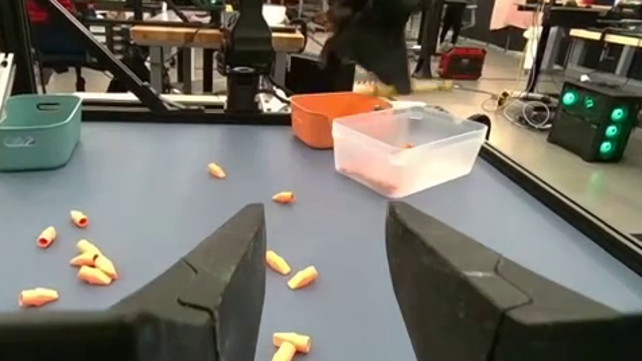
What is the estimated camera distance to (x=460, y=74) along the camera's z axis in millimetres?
4595

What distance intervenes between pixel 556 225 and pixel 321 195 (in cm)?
26.1

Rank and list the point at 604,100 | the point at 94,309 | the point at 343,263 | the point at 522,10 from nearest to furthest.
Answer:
the point at 94,309 < the point at 343,263 < the point at 604,100 < the point at 522,10

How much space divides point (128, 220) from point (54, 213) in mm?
79

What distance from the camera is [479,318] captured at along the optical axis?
0.070 metres

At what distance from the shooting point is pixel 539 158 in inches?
127.62

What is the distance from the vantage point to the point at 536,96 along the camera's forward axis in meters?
3.892

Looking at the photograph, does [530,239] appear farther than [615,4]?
No

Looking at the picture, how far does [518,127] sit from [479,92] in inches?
26.15

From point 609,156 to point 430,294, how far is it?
3.779 m

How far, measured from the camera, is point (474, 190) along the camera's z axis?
1.889 ft

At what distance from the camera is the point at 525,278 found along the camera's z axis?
7.3cm

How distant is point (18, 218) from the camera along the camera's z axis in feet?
1.348

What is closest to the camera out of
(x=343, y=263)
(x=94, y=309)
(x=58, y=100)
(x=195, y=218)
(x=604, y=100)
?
(x=94, y=309)

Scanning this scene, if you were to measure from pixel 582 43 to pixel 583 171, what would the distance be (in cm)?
133.9

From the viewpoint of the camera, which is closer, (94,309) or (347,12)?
(94,309)

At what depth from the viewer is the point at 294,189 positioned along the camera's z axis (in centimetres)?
53.2

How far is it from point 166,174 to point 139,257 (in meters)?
0.178

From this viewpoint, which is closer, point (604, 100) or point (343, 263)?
point (343, 263)

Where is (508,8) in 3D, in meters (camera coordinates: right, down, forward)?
(1.732, -1.601, 4.137)

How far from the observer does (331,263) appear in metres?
0.401

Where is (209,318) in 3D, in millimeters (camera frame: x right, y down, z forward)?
(-16, 19, 60)

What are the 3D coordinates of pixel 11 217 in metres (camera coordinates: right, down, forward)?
(-0.311, 0.038, 0.412)
